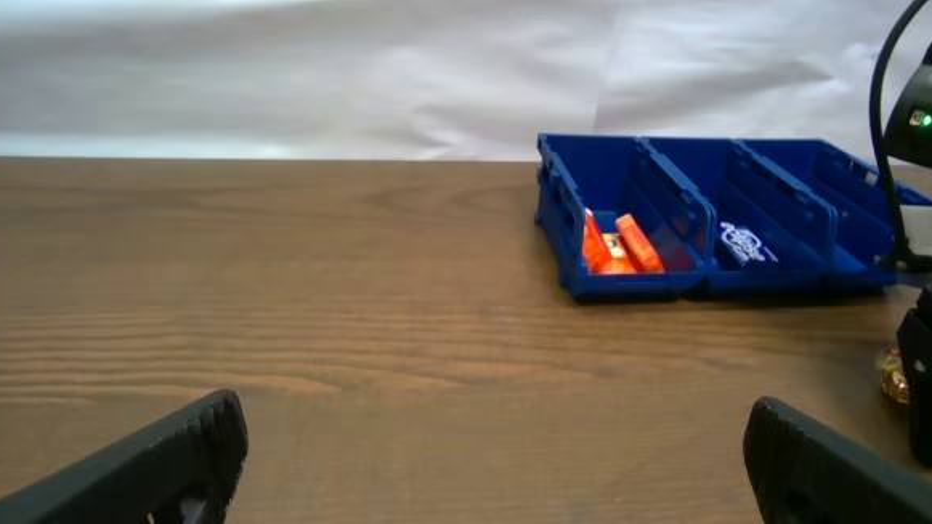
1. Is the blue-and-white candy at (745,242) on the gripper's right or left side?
Right.
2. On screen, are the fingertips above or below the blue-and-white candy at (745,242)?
Below.
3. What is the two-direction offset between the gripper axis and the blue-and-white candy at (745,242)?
Right by 20.0cm, down by 12.8cm.
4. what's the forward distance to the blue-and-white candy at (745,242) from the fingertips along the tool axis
About 33.5cm.
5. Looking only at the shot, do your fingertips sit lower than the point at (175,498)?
No.
